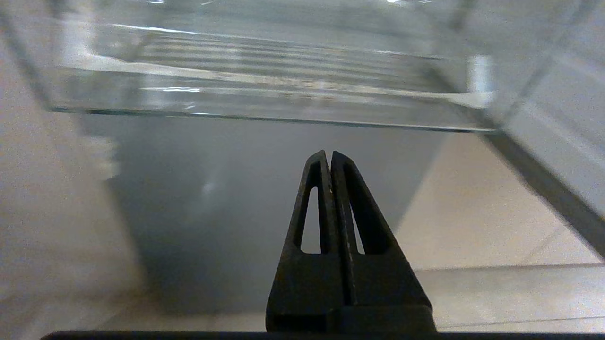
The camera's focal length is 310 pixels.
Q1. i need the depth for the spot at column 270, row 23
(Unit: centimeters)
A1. 46.8 cm, roughly.

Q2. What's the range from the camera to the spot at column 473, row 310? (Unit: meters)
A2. About 1.049 m.

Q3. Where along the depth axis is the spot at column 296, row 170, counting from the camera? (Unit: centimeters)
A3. Estimated at 56.4 cm.

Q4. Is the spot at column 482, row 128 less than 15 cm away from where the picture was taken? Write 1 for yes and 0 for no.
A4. 0

